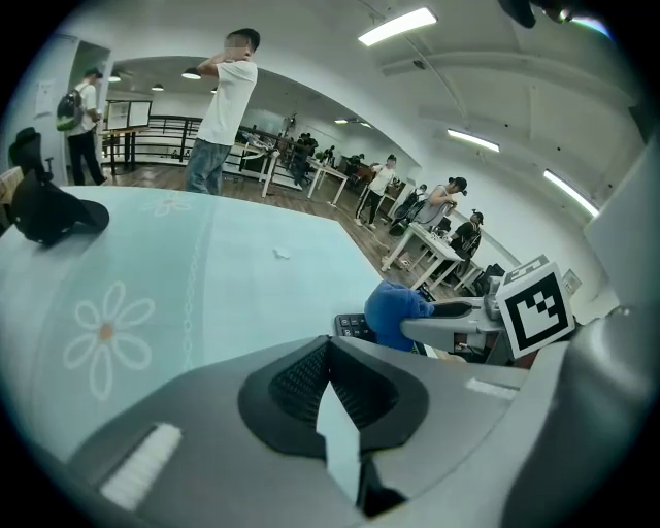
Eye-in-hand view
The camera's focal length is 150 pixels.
Query: I'd like the distance from the camera to the point at 407,281. Answer in meters.
Result: 2.27 m.
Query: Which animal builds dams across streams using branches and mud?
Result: The beaver
Query: Please tell me the depth of the small white scrap at 281,254 as seen from the camera. Answer in meters.
Result: 0.33 m.
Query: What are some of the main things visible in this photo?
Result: People, tables, a black cap, a backpack, ceiling lights
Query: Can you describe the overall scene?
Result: This is a wide, fisheye view of a bright indoor workspace with white walls and a wooden floor. Several people are standing or working around the room, and a pale table with a flower design fills the foreground.
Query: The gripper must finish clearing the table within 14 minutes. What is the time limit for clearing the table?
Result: 14 minutes
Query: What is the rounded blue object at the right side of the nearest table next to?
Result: It is next to a black object with keys.
